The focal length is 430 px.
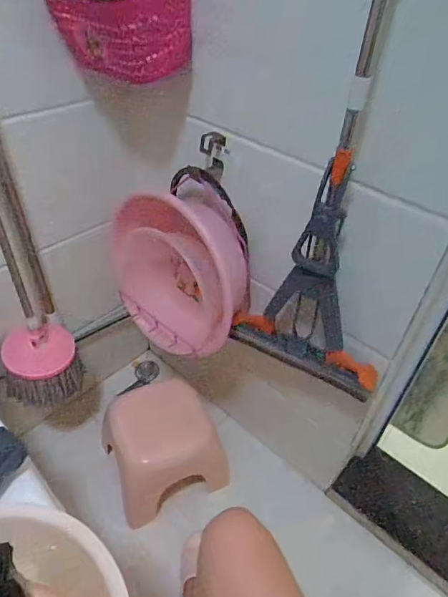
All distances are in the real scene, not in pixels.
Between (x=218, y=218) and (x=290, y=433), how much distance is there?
0.654 metres

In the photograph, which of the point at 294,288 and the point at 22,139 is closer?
the point at 294,288

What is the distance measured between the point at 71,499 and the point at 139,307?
51.6 centimetres

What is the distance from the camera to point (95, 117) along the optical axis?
106.5 centimetres

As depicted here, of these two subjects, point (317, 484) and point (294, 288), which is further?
point (317, 484)

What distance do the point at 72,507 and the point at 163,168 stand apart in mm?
896

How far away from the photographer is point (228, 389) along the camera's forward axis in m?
1.283

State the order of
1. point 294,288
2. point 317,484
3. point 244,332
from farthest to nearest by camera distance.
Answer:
point 317,484
point 244,332
point 294,288

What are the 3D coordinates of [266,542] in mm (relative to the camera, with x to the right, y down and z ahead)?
(60, 345, 612)

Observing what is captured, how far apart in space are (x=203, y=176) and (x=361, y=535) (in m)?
0.991

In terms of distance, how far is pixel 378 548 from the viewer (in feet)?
3.663

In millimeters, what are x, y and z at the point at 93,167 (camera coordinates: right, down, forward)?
(-342, -342, 1136)

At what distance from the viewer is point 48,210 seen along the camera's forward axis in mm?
1134

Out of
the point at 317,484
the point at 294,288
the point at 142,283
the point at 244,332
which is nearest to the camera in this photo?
the point at 294,288

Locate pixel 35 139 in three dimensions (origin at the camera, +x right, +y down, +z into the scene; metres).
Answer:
(-0.454, -0.383, 1.045)

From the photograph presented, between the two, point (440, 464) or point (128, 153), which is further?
point (440, 464)

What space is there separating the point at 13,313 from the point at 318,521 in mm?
987

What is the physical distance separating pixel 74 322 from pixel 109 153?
0.469 metres

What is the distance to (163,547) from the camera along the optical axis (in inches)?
42.85

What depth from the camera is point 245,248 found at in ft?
2.986

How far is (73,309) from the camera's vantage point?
3.994ft

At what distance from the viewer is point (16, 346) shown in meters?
1.021

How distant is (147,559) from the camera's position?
3.505 feet
